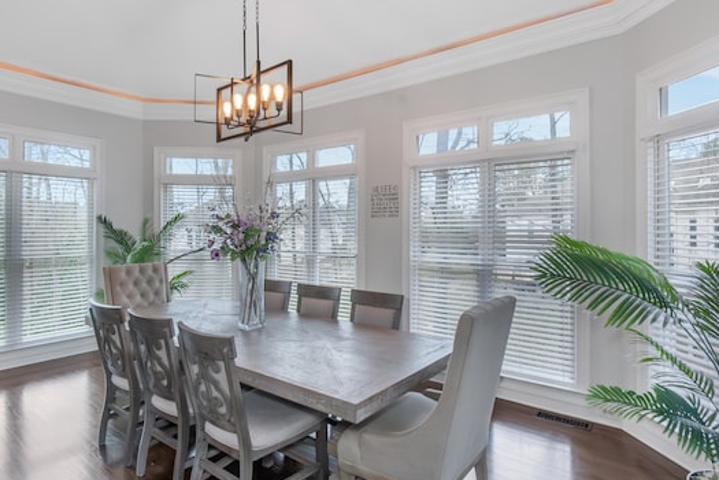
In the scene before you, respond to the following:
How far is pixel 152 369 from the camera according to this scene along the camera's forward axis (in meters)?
2.39

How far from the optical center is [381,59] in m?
3.96

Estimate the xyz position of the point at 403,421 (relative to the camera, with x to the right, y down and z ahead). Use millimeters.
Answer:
(216, 889, 1990)

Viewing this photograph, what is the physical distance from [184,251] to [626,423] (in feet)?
16.6

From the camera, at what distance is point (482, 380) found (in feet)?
5.92

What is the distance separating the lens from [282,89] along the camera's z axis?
249cm

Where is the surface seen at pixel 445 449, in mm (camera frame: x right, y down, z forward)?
(350, 845, 1643)

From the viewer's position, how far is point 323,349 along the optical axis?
2368 mm

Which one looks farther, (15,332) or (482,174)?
(15,332)

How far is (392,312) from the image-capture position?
300 cm

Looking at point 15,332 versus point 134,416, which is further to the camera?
point 15,332

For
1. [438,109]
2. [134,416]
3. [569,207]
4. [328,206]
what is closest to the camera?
[134,416]

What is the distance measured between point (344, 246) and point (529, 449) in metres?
2.61

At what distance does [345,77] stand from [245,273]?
260 cm

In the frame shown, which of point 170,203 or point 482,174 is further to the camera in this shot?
point 170,203

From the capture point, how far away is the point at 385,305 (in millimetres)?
3036

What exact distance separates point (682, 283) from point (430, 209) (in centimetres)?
202

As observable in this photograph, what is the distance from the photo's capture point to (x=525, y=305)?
11.1ft

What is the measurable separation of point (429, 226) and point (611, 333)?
1727mm

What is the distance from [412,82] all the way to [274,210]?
2085mm

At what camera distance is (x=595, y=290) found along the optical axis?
223cm

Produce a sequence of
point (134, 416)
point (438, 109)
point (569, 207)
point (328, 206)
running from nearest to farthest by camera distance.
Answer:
point (134, 416) → point (569, 207) → point (438, 109) → point (328, 206)

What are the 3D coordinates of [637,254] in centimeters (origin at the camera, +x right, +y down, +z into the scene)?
(197, 10, 281)
